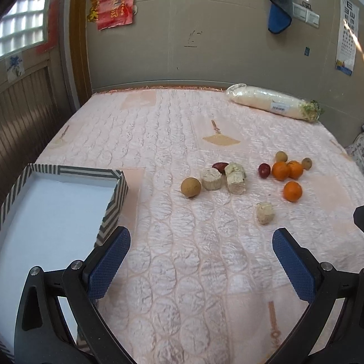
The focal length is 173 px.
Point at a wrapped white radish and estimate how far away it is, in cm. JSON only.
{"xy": [273, 103], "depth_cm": 44.1}
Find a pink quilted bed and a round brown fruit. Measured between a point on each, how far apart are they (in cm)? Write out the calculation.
Pink quilted bed: pixel (203, 265), depth ≈ 17.5 cm
Round brown fruit: pixel (191, 187), depth ≈ 22.5 cm
Gap in the image plane ≈ 8.6 cm
Depth gap = 22.5 − 17.5 = 5.0 cm
Total distance = √(gap in the image plane² + depth gap²) = √(8.6² + 5.0²) = 9.9 cm
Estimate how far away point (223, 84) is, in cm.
68.7
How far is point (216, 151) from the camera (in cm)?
31.5
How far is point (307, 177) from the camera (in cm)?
29.4
